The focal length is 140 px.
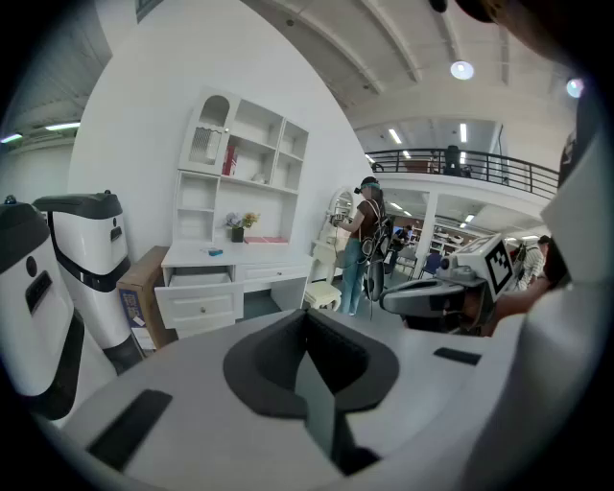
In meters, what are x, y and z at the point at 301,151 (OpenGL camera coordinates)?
(-0.037, 0.910, -1.295)

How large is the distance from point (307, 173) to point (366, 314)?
2.009m

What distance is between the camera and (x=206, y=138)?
0.751m

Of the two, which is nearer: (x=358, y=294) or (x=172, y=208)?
(x=172, y=208)

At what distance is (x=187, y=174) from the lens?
2.568 ft

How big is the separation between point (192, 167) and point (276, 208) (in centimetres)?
89.0

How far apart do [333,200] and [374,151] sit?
3583 millimetres

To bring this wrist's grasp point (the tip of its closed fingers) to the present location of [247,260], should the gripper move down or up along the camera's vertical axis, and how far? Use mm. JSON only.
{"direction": "down", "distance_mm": 56}

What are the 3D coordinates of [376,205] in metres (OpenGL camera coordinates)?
(0.684, 0.357, -1.290)

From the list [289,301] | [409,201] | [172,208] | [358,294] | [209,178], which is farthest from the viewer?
[409,201]

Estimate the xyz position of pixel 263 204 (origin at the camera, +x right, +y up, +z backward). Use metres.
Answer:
(-0.427, 0.386, -1.412)

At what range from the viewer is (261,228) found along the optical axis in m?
1.463

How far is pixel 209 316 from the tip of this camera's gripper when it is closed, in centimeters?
71.3

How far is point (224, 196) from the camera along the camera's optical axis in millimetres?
1161

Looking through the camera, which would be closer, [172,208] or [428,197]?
[172,208]

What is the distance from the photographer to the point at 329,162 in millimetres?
1814

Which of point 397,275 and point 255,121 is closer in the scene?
point 255,121

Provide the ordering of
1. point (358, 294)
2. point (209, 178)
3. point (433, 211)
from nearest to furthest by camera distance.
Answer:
point (209, 178), point (358, 294), point (433, 211)

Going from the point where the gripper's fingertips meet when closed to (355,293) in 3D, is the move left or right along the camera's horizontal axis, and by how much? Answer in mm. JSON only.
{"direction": "right", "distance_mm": 576}

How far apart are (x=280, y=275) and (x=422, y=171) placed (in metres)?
5.201

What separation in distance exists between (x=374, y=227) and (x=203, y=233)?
1.570 m

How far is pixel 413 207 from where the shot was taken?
163.56 inches

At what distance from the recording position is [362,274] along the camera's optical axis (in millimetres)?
1535

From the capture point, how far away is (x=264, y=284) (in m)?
1.654

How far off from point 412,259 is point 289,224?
125.22 inches

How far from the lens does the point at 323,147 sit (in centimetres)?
168.6

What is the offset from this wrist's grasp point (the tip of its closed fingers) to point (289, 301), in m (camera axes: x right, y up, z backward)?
(-0.171, -0.542, -1.283)
